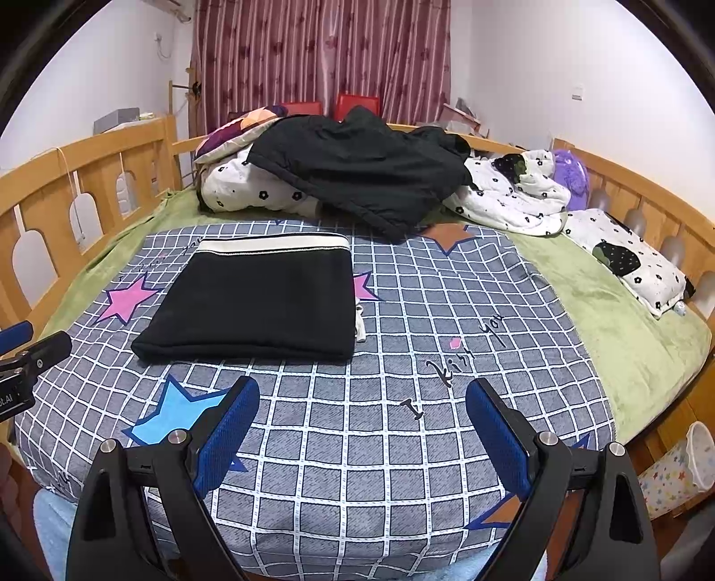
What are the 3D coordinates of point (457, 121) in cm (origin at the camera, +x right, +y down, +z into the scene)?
(78.6, -151.9, 181.8)

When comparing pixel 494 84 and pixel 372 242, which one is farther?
pixel 494 84

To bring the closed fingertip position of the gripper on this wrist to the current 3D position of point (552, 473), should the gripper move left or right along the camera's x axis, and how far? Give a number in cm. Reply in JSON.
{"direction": "right", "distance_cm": 5.2}

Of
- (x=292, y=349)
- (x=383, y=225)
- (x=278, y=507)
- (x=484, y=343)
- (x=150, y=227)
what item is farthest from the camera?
(x=150, y=227)

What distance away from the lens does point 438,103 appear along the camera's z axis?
203.0 centimetres

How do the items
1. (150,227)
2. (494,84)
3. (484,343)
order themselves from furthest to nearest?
(494,84) > (150,227) > (484,343)

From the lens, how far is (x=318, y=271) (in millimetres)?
431

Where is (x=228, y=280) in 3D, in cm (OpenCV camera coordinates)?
(-22.6, -4.0, 42.4)

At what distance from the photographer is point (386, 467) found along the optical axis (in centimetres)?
24.2

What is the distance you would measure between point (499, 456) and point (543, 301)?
0.511 m

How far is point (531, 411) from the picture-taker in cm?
28.9

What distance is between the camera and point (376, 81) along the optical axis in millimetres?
1827

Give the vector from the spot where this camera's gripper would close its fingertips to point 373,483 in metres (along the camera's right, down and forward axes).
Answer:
(0.009, 0.138, 0.099)

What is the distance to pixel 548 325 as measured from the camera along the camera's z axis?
0.419 metres

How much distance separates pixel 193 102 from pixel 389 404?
284.7cm

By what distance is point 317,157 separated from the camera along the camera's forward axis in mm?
595

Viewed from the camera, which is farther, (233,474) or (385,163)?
(385,163)

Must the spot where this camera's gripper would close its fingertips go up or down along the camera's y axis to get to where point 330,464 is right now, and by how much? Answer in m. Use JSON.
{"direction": "down", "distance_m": 0.122}

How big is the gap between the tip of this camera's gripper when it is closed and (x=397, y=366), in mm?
226

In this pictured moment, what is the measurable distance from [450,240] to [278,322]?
1.533 feet

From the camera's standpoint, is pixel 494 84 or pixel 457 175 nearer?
pixel 457 175

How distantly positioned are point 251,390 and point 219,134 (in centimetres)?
88.9

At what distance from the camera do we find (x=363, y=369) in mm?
342

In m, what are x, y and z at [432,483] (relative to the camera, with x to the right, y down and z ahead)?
(0.071, 0.181, 0.230)

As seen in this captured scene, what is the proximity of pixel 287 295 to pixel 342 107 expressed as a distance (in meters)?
2.137

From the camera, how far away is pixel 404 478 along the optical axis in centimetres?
23.4

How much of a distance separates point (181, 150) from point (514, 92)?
2.172 m
